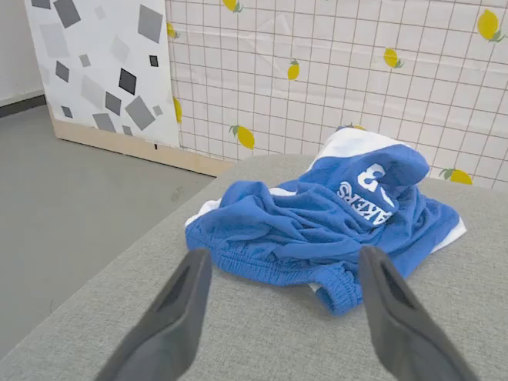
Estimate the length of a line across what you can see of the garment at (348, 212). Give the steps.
True span ≈ 16.4 cm
Endpoints: (242, 276), (427, 165)
Apparent span = √((427 − 242)² + (276 − 165)²) = 216 px
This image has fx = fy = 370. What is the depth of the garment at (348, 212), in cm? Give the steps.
Depth = focal length × true span ÷ apparent span = 370 × 16.4 ÷ 216 = 28.1 cm
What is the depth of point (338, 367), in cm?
22.8
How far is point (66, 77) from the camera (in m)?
1.226
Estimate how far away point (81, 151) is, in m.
1.349
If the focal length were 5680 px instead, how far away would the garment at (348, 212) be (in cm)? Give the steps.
Depth = focal length × true span ÷ apparent span = 5680 × 16.4 ÷ 216 = 431.3 cm
